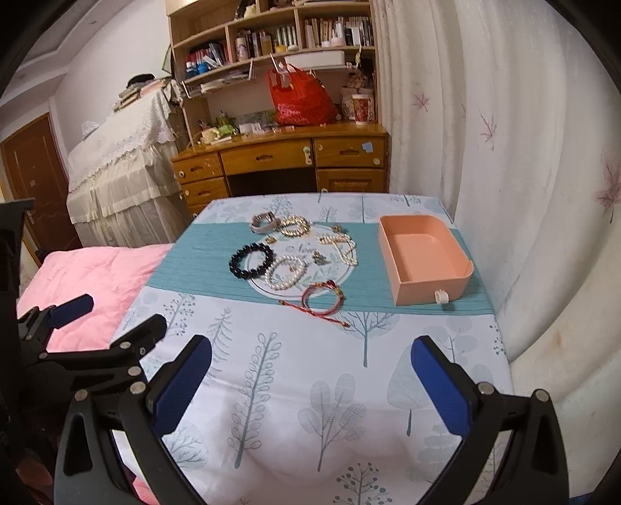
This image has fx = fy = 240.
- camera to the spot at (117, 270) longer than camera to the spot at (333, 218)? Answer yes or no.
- yes
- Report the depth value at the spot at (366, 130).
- 960 millimetres
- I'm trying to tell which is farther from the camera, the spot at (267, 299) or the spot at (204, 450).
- the spot at (267, 299)
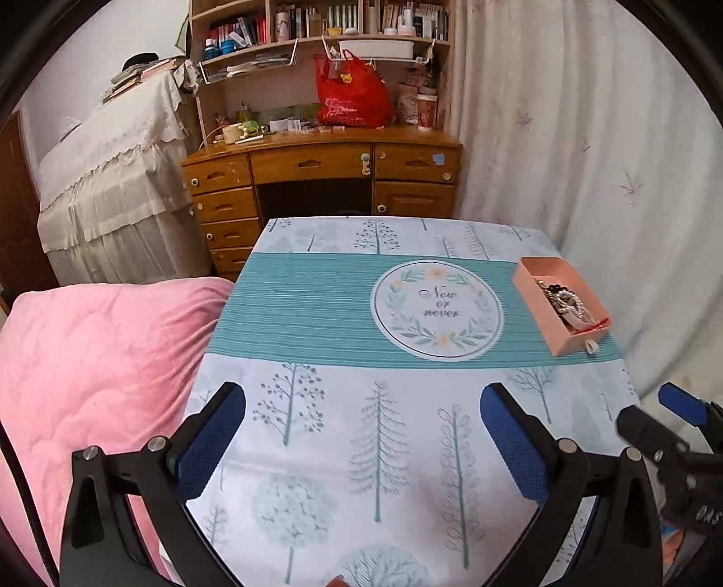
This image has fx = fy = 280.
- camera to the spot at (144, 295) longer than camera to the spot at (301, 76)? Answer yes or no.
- no
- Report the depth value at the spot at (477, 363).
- 337 millimetres
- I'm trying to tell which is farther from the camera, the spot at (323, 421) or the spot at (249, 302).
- the spot at (249, 302)
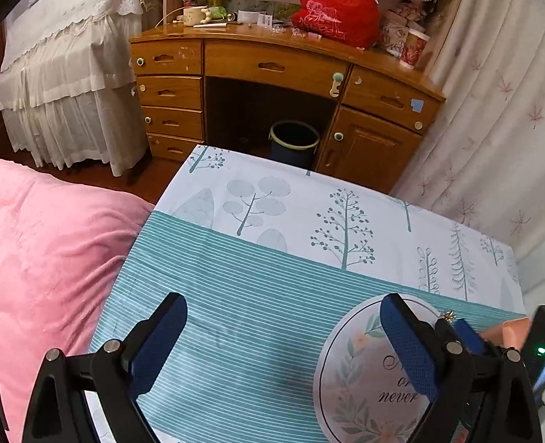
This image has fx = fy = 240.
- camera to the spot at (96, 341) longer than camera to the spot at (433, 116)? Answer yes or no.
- no
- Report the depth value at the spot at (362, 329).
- 232 millimetres
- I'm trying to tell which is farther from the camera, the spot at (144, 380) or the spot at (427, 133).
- the spot at (427, 133)
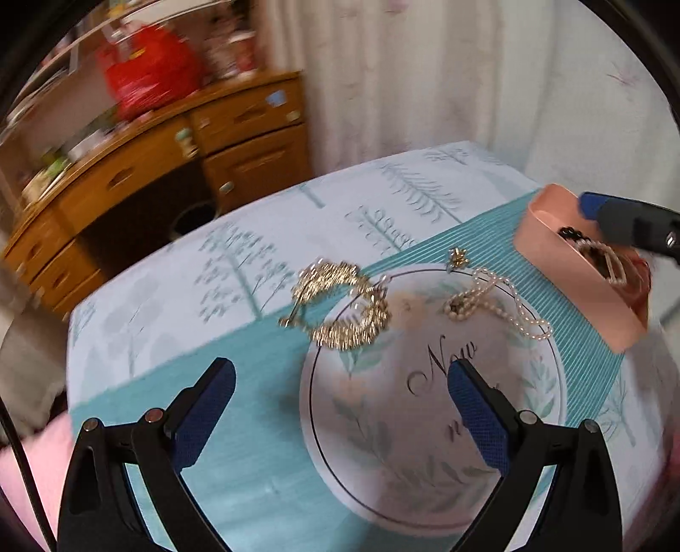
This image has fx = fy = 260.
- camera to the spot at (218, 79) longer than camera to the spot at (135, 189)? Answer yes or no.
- yes
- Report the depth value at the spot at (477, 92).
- 309 millimetres
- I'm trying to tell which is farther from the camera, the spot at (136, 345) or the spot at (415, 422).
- the spot at (136, 345)
